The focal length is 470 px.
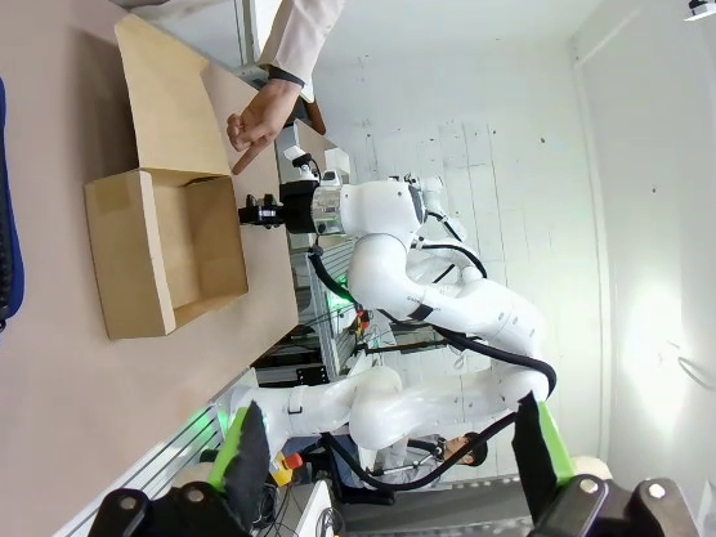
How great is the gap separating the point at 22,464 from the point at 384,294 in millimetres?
555

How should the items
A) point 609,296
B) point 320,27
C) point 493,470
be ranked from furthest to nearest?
point 493,470
point 609,296
point 320,27

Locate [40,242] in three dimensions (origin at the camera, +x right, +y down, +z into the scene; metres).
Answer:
(-0.318, -0.026, 0.392)

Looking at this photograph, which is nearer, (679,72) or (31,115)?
(31,115)

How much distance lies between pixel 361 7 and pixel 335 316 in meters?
1.75

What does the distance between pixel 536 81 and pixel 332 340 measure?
97.47 inches

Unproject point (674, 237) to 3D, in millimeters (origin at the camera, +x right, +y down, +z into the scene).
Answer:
(1716, -170, 2125)

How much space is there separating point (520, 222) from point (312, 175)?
2811 millimetres

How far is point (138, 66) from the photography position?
1.542 feet

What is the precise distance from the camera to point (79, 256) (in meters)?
0.45

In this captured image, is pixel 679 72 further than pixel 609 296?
No

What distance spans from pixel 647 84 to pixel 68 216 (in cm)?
270.2

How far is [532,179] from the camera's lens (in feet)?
10.68

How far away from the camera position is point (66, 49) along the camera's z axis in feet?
1.40

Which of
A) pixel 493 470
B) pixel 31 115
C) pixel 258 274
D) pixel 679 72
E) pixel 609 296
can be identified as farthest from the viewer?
pixel 493 470

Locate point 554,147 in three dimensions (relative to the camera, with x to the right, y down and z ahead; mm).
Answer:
(1466, -906, 3199)

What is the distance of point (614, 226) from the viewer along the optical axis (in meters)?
2.97

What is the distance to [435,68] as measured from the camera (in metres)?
3.20

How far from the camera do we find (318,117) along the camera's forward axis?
124.25 inches

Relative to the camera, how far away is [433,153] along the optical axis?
3314 millimetres

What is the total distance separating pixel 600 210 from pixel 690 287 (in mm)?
1300

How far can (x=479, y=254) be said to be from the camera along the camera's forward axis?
11.097 feet

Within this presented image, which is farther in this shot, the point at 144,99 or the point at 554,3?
the point at 554,3
